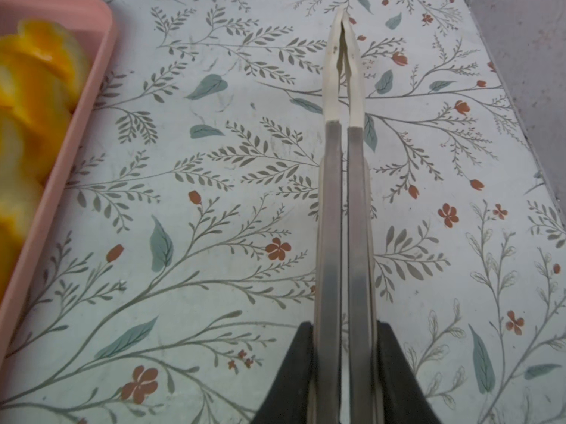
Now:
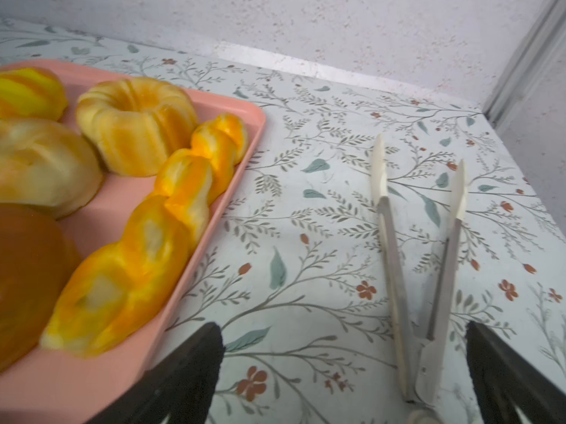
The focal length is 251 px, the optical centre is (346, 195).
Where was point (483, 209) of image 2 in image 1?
[432, 115]
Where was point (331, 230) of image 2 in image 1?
[232, 179]
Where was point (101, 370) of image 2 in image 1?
out of view
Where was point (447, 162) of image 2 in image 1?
[394, 54]
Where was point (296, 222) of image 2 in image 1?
[182, 176]
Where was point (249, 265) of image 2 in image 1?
[121, 247]
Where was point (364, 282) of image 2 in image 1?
[276, 239]
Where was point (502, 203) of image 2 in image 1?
[457, 104]
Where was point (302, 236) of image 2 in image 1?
[191, 194]
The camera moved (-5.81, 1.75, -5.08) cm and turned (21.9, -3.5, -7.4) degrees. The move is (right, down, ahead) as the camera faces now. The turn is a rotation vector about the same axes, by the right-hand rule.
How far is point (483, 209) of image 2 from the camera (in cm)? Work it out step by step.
In image 1: (432, 115)
Lens distortion: small
Corrected for the turn = (432, 115) rotated by (-21.9, 3.5, 7.4) degrees = (449, 225)
Disparity in x = 449 - 483 = -34 px
Pixels from centre = 449 - 346 = 103 px
Depth = (focal length * move right - pixels from centre * move ahead) / disparity = (251 * (-5.81) - 103 * (-5.08)) / (-34) = (-1458.31 - (-523.24)) / (-34) = -935.07 / (-34) = 27.5 cm
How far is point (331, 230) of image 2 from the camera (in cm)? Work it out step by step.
In image 1: (232, 179)
Lens distortion: small
Corrected for the turn = (232, 179) rotated by (-21.9, 3.5, 7.4) degrees = (243, 262)
Disparity in x = 243 - 331 = -88 px
Pixels from centre = 243 - 346 = -103 px
Depth = (focal length * move right - pixels from centre * move ahead) / disparity = (251 * (-5.81) - (-103) * (-5.08)) / (-88) = (-1458.31 - 523.24) / (-88) = -1981.55 / (-88) = 22.5 cm
